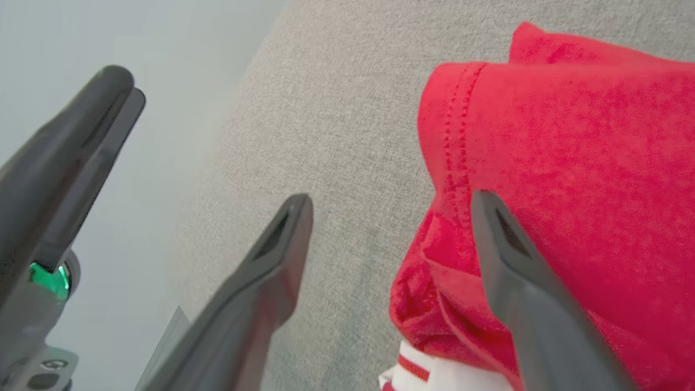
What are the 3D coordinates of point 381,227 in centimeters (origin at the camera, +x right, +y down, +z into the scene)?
(1.7, 1.6, 20.6)

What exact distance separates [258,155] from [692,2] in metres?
0.283

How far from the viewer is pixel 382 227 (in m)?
0.205

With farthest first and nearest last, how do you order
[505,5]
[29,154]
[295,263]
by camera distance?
[505,5] > [29,154] > [295,263]

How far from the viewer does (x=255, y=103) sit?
15.04 inches

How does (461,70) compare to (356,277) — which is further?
(356,277)

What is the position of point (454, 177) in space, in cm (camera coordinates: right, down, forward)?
(3.4, -0.6, 12.8)

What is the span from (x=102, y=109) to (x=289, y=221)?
0.091 metres

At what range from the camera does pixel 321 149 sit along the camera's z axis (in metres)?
0.269

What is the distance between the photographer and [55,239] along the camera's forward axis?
0.143 meters

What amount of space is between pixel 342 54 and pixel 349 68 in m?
0.023

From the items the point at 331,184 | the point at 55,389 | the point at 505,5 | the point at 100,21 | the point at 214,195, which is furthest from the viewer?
the point at 100,21

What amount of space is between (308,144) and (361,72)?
6.1 cm

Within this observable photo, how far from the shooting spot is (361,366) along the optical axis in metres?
0.189

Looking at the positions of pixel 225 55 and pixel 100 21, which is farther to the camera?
pixel 225 55

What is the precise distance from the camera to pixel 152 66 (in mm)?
820

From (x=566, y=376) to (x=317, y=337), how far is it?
6.66 inches

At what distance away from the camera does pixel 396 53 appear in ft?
0.821

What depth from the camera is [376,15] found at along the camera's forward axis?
289 millimetres

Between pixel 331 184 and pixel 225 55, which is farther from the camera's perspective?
pixel 225 55

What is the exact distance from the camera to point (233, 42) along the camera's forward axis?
883 millimetres

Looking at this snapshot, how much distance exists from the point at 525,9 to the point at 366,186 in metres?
0.121

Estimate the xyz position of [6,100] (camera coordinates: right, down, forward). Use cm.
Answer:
(-58.4, -16.3, 70.7)
